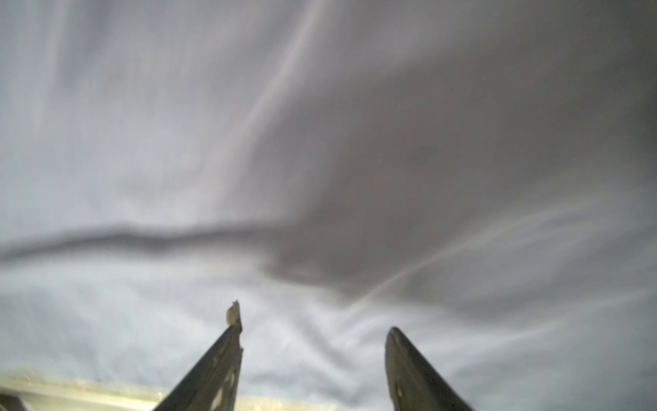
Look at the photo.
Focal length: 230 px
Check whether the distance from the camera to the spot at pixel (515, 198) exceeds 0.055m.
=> Yes
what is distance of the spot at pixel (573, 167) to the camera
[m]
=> Its depth is about 0.086m.
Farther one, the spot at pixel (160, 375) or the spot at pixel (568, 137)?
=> The spot at pixel (160, 375) lies farther out.
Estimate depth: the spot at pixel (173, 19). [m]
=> 0.088m.
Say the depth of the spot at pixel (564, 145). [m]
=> Its depth is about 0.084m.
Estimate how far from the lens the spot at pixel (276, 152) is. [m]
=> Maybe 0.100m.
